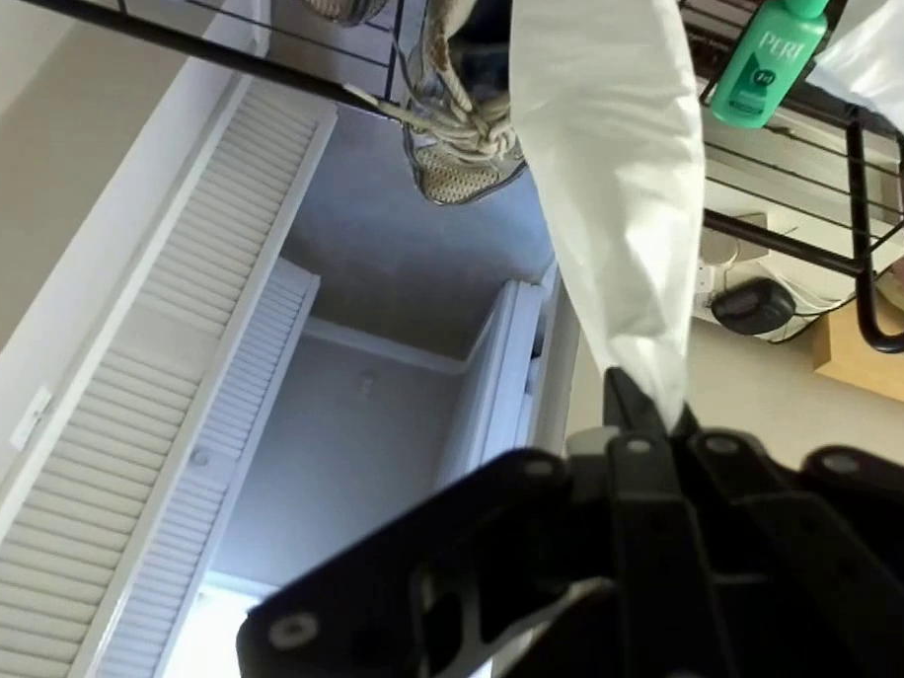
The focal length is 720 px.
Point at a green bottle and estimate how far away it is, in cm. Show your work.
Pixel: (769, 58)
Edge pixels: (745, 29), (804, 68)
Size in the image = sqrt((804 - 745)**2 + (68 - 29)**2) = 71 px
Actual size ~ 4.2 cm
Depth = focal length * actual size / size in the image = 720 * 4.2 / 71 = 42.6 cm
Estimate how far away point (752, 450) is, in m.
0.127
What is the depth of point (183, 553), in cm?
210.7
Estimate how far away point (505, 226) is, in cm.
245.3
